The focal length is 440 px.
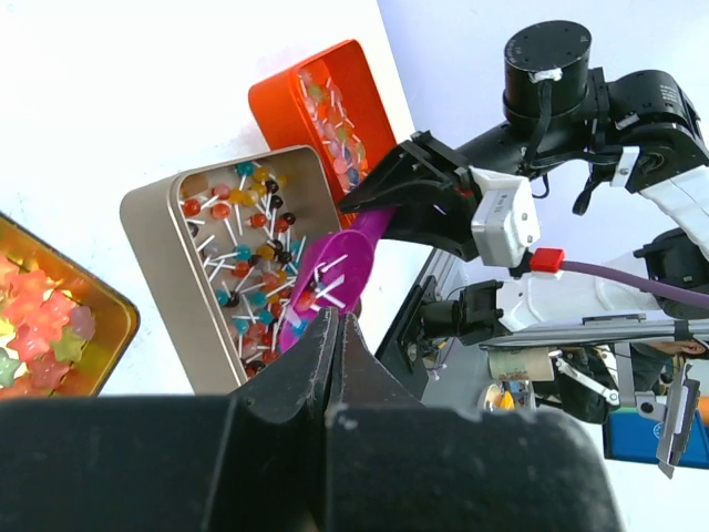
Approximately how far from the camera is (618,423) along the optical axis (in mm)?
2613

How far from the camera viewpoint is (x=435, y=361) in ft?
2.484

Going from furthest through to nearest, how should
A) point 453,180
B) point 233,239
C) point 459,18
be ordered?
point 459,18 → point 233,239 → point 453,180

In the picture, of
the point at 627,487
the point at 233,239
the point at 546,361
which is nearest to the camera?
the point at 233,239

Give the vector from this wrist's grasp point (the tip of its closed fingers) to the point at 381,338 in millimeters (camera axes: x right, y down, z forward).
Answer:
(46, 78, 466)

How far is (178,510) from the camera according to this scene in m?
0.029

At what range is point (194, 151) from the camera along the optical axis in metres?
0.365

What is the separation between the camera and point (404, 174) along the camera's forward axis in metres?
0.377

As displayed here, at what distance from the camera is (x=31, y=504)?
29 mm

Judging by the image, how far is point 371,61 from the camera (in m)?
0.695

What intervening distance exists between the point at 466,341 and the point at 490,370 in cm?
44.6

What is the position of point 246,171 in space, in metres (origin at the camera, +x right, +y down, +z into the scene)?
(-0.097, -0.092, 0.401)

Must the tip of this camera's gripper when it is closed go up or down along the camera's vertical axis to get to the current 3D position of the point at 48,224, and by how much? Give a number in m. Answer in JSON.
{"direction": "up", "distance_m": 0.045}

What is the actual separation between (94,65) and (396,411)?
355 mm

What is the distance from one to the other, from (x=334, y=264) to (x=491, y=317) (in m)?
0.383

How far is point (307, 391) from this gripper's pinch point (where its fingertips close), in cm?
7.0

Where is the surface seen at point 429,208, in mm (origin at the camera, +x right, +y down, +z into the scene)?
(69, -55, 388)

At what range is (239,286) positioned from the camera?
0.385 m

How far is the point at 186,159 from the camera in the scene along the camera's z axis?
35.7cm

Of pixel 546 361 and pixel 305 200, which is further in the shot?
pixel 546 361

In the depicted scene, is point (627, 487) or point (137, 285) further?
point (627, 487)

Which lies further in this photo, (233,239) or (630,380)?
(630,380)

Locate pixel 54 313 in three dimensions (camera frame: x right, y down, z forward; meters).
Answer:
(-0.171, 0.024, 0.248)

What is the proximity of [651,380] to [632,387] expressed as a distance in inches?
1.57

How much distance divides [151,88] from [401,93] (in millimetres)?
550

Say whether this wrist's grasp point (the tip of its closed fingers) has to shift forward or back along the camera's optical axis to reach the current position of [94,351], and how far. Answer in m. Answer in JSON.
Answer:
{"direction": "forward", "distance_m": 0.105}
